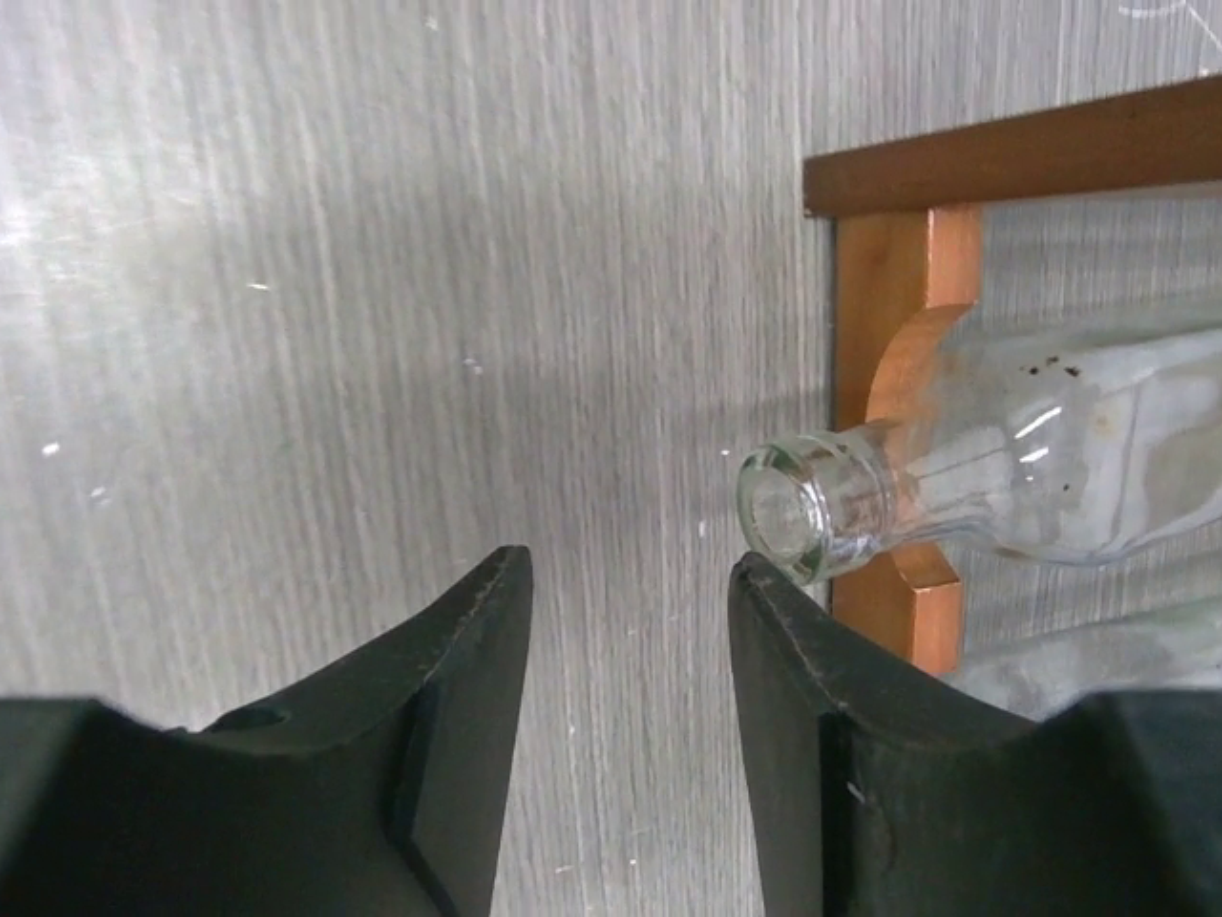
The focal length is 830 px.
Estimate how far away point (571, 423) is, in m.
0.204
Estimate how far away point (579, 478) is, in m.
0.209
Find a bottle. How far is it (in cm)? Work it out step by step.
Location: (1070, 449)
Edge pixels: (997, 338), (1043, 561)
Apparent span = √((1043 − 997)² + (561 − 338)²) = 228 px
Real span ≈ 5.3 cm
Distance from the camera = focal length × real span / apparent span = 830 × 5.3 / 228 = 19.3 cm
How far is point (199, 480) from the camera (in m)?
0.174
